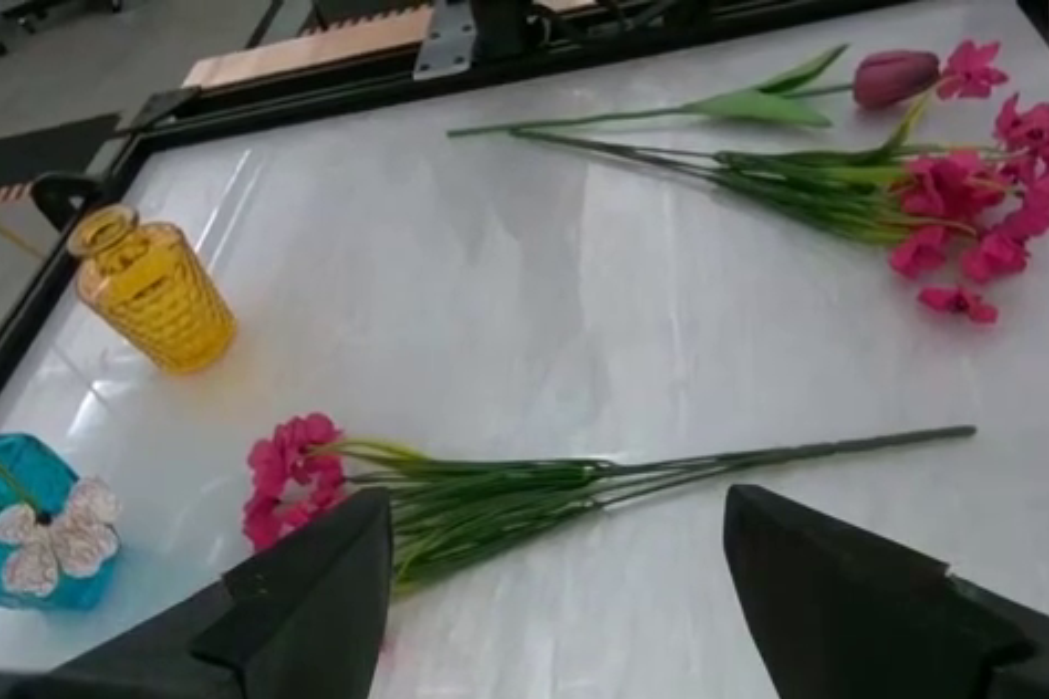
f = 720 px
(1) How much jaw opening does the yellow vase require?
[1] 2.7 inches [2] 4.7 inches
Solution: [1]
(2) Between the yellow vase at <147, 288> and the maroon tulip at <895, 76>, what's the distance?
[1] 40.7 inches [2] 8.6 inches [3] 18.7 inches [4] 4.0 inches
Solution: [3]
